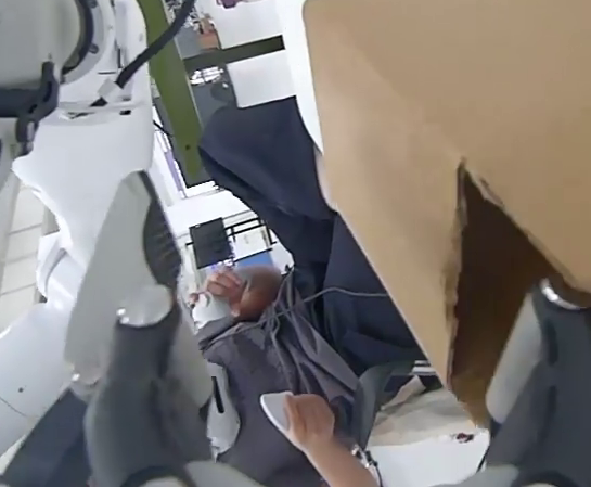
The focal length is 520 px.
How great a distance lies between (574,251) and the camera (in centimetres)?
6.6

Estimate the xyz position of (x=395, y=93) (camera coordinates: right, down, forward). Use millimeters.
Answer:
(18, -29, 93)

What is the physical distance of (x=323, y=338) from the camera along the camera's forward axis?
0.946 meters

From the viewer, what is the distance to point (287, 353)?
995mm

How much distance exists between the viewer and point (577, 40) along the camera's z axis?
0.307 ft

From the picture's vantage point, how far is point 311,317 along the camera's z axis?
961 mm

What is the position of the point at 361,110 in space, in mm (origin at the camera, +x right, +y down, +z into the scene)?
(14, -31, 114)

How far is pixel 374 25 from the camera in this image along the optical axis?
10.8 cm

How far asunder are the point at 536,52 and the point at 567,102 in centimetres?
1.7

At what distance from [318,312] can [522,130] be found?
2.896ft

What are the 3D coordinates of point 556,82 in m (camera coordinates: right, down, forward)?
(0.048, -0.030, 0.087)

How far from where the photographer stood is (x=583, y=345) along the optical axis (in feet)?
0.225

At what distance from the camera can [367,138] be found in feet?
0.385

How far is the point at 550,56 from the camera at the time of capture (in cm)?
9.2

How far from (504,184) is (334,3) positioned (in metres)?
0.068
